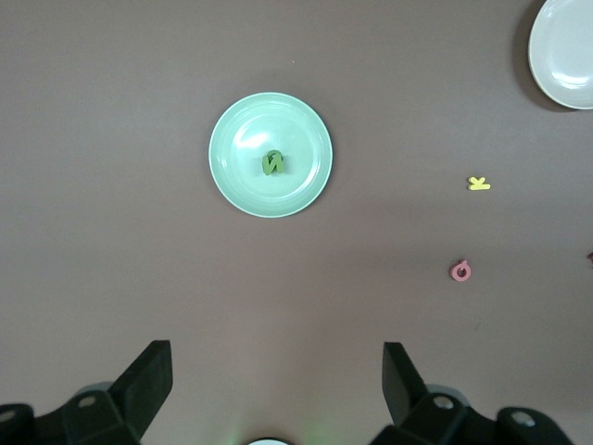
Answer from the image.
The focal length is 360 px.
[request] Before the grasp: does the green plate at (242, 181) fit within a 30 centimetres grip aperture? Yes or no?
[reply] Yes
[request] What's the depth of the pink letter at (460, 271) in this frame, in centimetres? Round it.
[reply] It's about 64 centimetres away.
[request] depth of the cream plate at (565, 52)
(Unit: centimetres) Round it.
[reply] It's 57 centimetres away.
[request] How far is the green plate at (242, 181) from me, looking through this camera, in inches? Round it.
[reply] 24 inches.
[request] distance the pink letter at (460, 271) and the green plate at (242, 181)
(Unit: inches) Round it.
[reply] Estimated: 16 inches.
